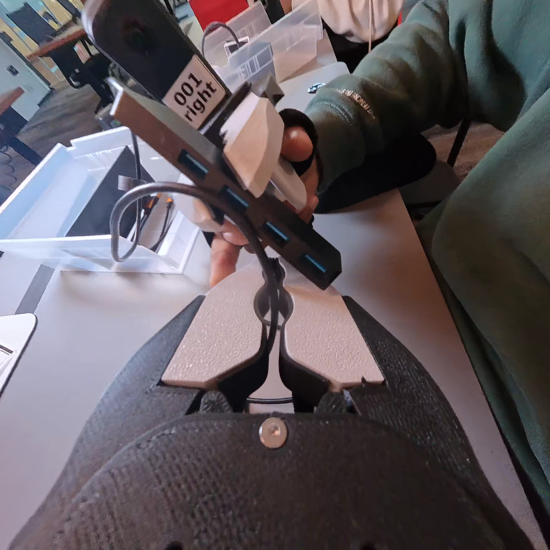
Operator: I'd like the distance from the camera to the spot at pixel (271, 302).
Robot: 0.108 meters
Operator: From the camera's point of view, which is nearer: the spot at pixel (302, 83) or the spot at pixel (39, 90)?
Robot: the spot at pixel (302, 83)
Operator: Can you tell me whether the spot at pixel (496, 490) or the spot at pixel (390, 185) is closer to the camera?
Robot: the spot at pixel (496, 490)
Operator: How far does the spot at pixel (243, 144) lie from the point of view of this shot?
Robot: 0.089 meters
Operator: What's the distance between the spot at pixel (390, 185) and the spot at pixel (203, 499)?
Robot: 0.316 meters
